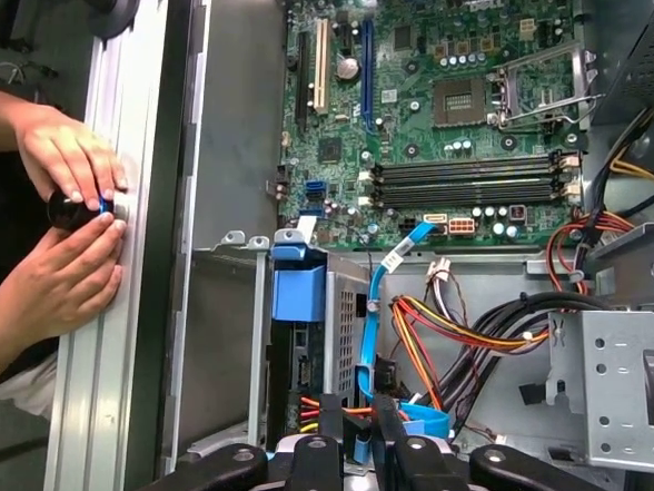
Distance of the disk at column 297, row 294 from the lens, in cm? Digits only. 23.4
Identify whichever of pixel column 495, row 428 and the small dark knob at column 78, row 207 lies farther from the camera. small dark knob at column 78, row 207
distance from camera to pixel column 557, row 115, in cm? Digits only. 33.1
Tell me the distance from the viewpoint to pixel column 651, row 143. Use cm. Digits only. 32.3
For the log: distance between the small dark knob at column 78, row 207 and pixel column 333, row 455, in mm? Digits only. 441
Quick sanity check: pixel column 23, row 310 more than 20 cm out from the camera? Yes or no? Yes
